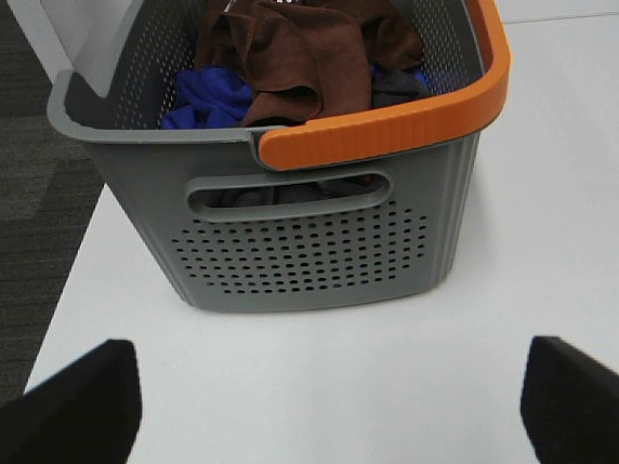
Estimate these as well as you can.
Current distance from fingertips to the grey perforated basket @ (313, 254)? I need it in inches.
Close to 10 in.
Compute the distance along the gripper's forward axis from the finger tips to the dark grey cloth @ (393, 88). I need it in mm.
Roughly 408 mm ahead of the tips.
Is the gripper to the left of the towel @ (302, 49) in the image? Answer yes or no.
no
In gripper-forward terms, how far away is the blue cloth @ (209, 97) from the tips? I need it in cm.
The blue cloth @ (209, 97): 39 cm.
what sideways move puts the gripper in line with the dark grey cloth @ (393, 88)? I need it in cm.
It comes to 6 cm to the right.
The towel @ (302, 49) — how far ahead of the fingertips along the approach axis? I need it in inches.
Close to 15 in.
